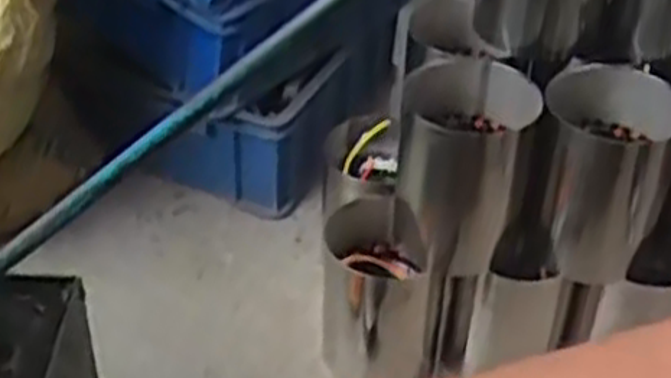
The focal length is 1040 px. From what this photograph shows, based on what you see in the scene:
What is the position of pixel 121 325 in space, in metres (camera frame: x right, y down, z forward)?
(-0.236, 0.150, 1.147)

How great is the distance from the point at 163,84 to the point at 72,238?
22.3 cm

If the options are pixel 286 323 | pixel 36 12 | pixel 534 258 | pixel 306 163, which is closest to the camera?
pixel 36 12

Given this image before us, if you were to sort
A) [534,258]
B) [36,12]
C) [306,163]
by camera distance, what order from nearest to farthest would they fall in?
[36,12] < [534,258] < [306,163]

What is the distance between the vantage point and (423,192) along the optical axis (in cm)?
93.2

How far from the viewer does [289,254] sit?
49.70 inches

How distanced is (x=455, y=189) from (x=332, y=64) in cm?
43.7

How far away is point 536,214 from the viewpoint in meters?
1.012

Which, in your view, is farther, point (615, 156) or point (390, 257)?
point (390, 257)

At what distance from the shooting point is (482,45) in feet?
3.394

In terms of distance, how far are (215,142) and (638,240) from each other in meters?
0.494

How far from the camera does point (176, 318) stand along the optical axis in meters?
1.159

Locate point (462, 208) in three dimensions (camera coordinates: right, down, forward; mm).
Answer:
(114, 17, 935)

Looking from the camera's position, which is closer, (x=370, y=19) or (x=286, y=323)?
(x=286, y=323)

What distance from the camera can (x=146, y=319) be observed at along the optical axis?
1152 mm

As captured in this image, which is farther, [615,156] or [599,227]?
[599,227]

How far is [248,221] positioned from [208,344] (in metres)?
0.180

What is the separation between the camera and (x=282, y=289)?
122.0 cm

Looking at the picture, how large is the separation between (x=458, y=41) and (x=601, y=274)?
34.5cm

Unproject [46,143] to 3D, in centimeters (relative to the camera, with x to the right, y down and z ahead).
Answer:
(-34.7, -5.5, 124.3)

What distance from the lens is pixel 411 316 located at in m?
1.056

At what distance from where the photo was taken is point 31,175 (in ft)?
4.111

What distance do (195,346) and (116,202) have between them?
24.8cm
